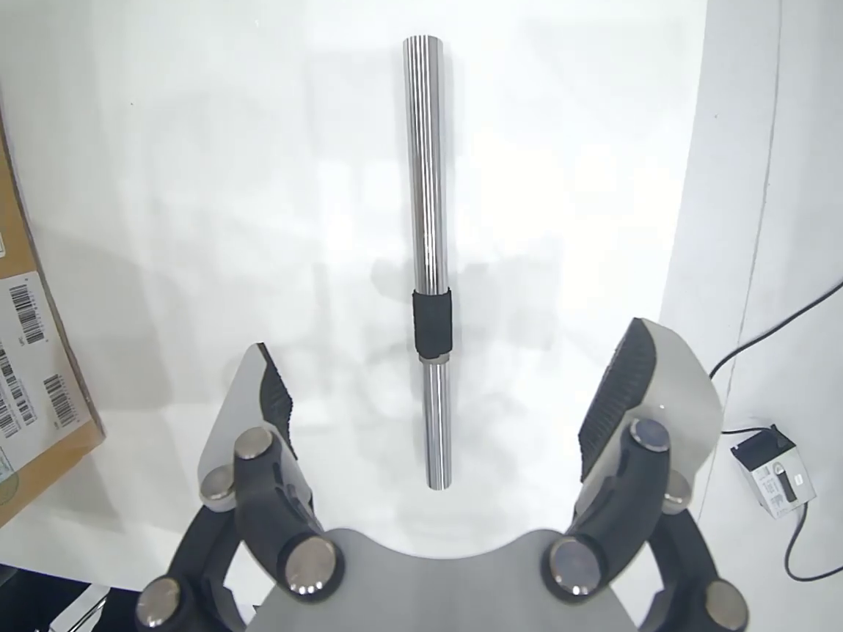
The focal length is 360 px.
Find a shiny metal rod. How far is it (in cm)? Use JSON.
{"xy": [431, 215], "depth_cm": 16.6}
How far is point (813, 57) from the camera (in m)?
0.669
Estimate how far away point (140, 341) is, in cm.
20.1
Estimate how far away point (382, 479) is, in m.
0.236
